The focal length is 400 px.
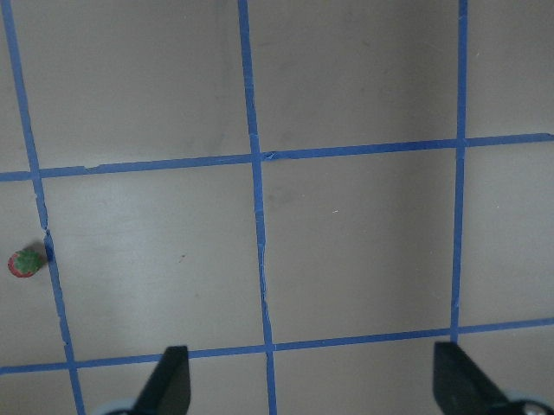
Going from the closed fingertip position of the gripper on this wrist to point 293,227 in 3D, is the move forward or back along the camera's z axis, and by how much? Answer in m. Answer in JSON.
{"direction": "forward", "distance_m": 0.311}

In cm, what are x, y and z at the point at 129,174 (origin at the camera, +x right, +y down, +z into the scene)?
(-16.6, -3.8, 44.8)

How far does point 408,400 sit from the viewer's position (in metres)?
0.533

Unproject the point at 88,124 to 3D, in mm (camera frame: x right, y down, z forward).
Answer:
(-205, -91, 433)

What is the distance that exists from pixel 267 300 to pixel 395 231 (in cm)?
17.4

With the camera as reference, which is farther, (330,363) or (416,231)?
(330,363)

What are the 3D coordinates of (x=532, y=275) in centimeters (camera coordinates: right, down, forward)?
(31.9, 8.4, 50.2)

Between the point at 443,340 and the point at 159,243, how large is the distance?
0.376m

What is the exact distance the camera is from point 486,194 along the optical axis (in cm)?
47.6

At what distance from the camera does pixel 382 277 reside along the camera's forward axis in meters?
0.492

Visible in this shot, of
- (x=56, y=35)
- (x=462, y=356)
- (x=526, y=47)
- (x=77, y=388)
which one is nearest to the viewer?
(x=462, y=356)

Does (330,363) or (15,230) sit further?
(330,363)

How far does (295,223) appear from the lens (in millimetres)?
470

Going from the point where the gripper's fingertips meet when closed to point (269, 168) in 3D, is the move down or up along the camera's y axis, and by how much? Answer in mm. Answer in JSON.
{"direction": "up", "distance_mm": 104}

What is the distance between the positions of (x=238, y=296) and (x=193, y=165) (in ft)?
0.546

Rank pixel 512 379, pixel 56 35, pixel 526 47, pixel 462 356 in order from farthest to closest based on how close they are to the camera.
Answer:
1. pixel 512 379
2. pixel 526 47
3. pixel 56 35
4. pixel 462 356

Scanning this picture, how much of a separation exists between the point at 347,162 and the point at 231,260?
6.96 inches

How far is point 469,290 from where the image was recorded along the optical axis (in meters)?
0.502

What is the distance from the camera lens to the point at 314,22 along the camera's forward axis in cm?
42.4

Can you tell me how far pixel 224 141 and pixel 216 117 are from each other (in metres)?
0.027

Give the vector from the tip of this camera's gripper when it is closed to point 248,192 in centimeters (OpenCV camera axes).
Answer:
(-4.6, -7.6, 29.9)

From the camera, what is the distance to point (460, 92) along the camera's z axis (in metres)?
0.448

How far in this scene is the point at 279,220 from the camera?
1.538ft

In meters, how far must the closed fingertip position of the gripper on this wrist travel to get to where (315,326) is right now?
0.354

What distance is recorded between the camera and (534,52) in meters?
0.442

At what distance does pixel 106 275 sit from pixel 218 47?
0.949 feet
